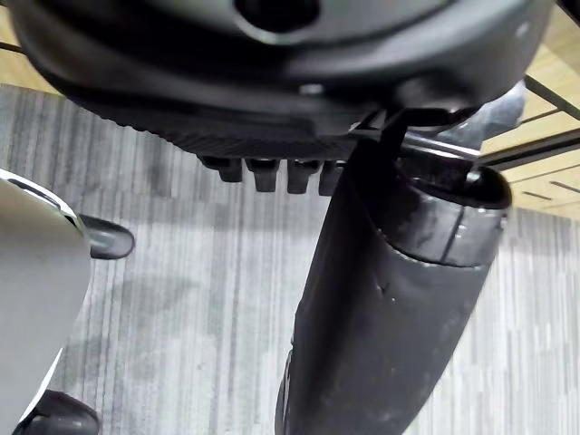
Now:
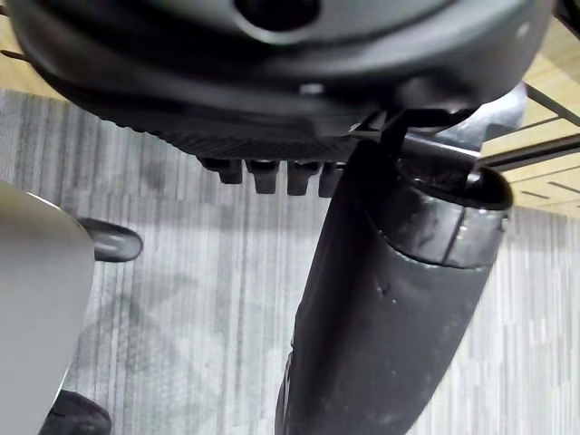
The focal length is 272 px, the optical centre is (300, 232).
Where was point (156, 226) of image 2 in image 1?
[149, 223]
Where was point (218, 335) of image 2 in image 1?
[211, 336]
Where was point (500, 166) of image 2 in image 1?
[500, 164]
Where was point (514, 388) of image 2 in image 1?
[519, 396]
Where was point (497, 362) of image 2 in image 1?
[502, 369]
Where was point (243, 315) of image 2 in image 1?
[237, 316]
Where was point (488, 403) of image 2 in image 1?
[493, 411]
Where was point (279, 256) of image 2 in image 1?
[275, 255]
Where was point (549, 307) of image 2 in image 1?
[554, 312]
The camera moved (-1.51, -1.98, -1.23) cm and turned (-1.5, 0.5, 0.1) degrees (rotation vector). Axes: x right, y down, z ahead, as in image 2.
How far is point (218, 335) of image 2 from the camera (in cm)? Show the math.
Same point in image 1: (211, 336)
Lens distortion: small
With the camera's turn undone = (211, 336) rotated by (1.5, -0.5, -0.1) degrees = (209, 328)
Disparity in x = 209 − 218 = -9 px, too small to triangulate
Estimated depth ≈ 61.6 cm
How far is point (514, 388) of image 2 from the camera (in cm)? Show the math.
Same point in image 1: (519, 396)
Lens distortion: small
With the camera's turn undone = (519, 396) rotated by (1.5, -0.5, -0.1) degrees = (512, 385)
Disparity in y = 385 − 388 = -3 px, too small to triangulate
Estimated depth ≈ 112.4 cm
